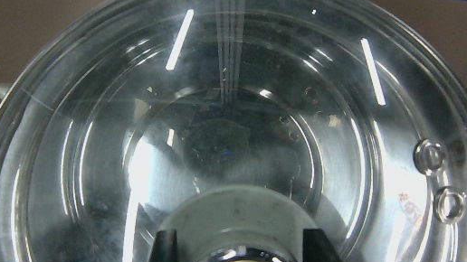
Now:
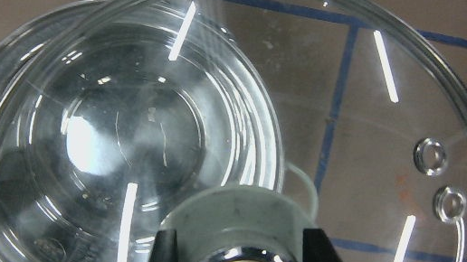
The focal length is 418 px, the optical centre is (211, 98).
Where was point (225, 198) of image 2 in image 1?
moved
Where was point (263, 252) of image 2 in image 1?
moved
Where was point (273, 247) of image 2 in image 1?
moved
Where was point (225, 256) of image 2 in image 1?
moved
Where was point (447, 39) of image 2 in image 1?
out of view
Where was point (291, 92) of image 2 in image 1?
hidden
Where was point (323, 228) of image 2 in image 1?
out of view
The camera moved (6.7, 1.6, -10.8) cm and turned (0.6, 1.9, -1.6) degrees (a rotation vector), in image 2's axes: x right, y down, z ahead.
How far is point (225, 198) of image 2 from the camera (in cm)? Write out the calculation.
In image 1: it moved, so can't triangulate
Depth ≈ 15.6 cm
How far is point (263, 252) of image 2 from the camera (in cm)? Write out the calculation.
In image 1: it moved, so can't triangulate
Depth ≈ 13.4 cm
